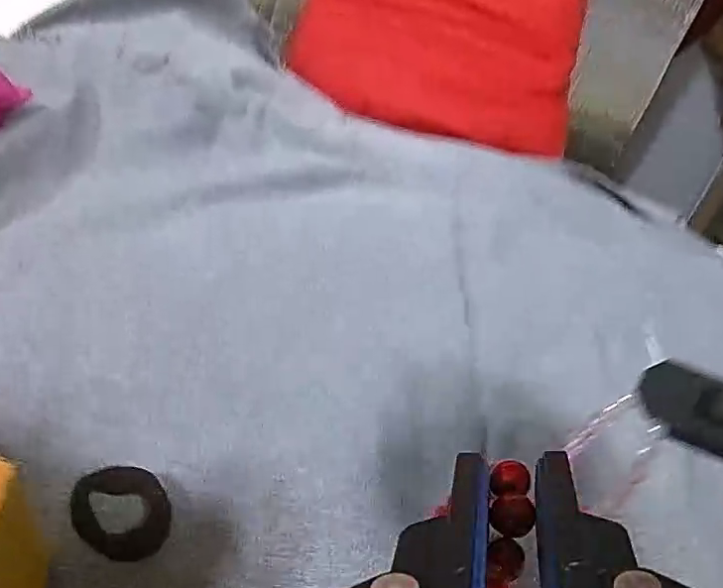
Operator: Point to a red cushion.
Robot: column 442, row 30
Operator: Depth reading at point column 372, row 554? Tell me briefly.
Robot: Approximately 0.242 m.
Operator: depth check: point column 232, row 528 beyond the grey cloth located at column 264, row 308?
Robot: no
Operator: Is the camera more than 0.79 m away from point column 454, row 296?
Robot: no
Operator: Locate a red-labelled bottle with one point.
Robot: I don't see any red-labelled bottle in this image.
